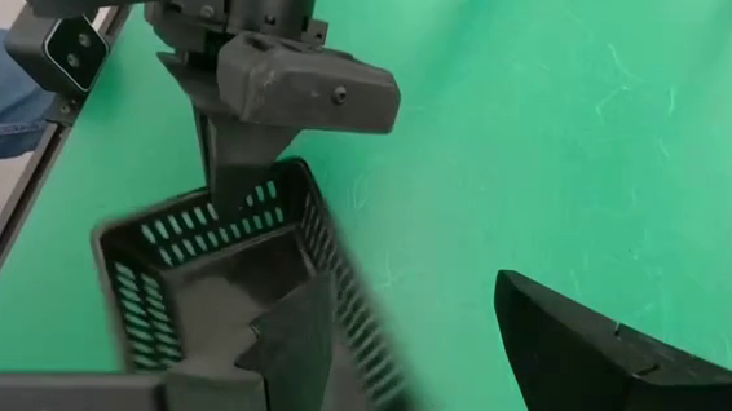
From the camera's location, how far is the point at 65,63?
0.279 m

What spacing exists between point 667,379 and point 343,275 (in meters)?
0.190

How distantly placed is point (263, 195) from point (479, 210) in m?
0.145

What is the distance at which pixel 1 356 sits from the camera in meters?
0.232

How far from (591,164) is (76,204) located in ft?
1.172

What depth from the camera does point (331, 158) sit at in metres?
0.297

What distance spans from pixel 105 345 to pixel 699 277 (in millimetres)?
384

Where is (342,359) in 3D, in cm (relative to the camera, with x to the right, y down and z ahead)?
(-1.4, 9.1, 24.7)

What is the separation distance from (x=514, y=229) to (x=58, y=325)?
286 millimetres

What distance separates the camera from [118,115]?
11.63 inches

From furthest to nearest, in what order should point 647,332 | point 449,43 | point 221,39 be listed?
1. point 449,43
2. point 647,332
3. point 221,39

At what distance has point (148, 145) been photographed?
28.9 centimetres

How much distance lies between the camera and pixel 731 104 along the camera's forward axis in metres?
0.348

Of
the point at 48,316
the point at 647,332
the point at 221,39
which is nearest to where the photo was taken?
the point at 221,39

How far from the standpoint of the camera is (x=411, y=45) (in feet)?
1.129

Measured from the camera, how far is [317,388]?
0.276 ft

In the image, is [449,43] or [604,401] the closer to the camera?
[604,401]

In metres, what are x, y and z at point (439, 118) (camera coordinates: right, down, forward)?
(0.055, -0.066, 0.318)

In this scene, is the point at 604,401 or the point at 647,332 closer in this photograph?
the point at 604,401

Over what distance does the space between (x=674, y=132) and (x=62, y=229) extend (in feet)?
1.466

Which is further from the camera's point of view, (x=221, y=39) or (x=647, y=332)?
(x=647, y=332)

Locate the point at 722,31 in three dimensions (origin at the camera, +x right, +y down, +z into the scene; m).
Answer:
(0.328, -0.160, 0.382)

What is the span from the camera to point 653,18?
0.381 meters
